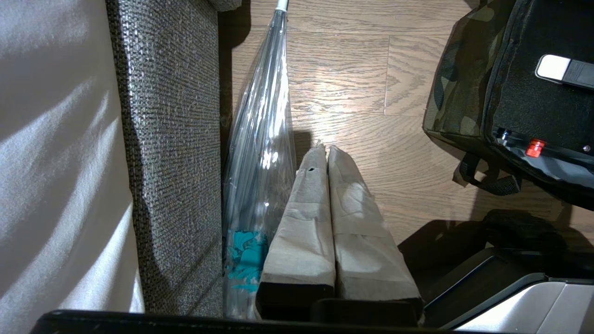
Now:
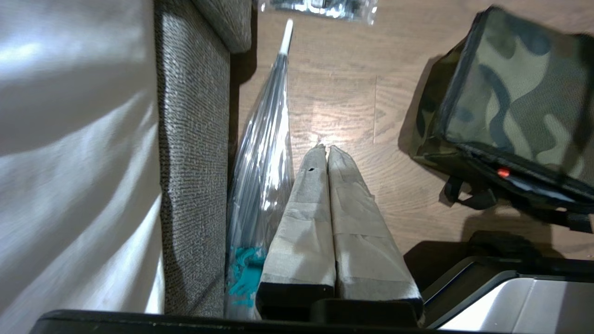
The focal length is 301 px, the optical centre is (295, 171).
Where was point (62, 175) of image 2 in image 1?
out of view
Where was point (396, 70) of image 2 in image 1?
[412, 28]
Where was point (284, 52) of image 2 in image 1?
[282, 8]
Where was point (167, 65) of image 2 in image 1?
[127, 38]
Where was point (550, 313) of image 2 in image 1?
[579, 319]
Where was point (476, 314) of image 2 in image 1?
[497, 317]
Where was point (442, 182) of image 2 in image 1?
[457, 159]
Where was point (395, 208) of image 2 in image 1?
[405, 186]
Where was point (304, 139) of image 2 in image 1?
[306, 110]
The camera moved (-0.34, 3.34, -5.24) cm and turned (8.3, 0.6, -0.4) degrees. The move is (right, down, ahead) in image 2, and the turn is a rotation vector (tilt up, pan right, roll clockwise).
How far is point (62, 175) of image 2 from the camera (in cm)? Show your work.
Match in image 1: out of view, so can't triangulate
Depth by eye ≈ 15.5 cm
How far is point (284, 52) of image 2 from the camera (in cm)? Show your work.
Match in image 1: (282, 8)
Lens distortion: small
With the camera's turn undone = (282, 8) rotated by (-8.3, -0.6, 0.4) degrees = (281, 60)
Disparity in y = 60 − 52 = 8 px, too small to triangulate
Depth by eye ≈ 56.0 cm
